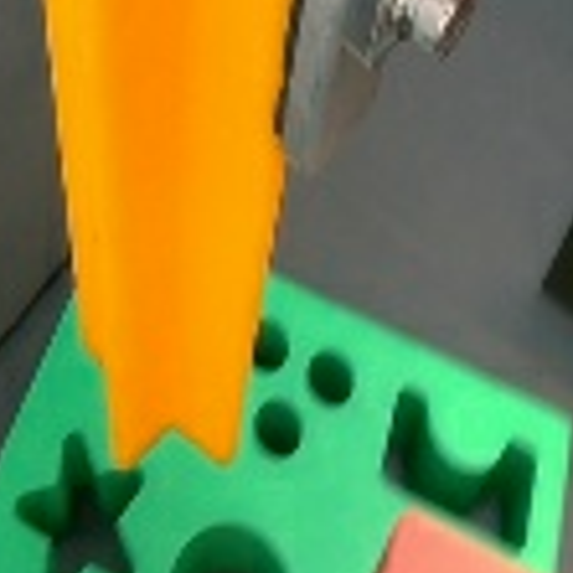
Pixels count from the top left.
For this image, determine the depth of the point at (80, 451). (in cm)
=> 37.4cm
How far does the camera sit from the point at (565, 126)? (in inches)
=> 21.1in
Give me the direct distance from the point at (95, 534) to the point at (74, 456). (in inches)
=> 1.5in
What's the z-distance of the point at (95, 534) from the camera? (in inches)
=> 15.6in
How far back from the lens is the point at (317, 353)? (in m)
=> 0.394m
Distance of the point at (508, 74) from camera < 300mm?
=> No
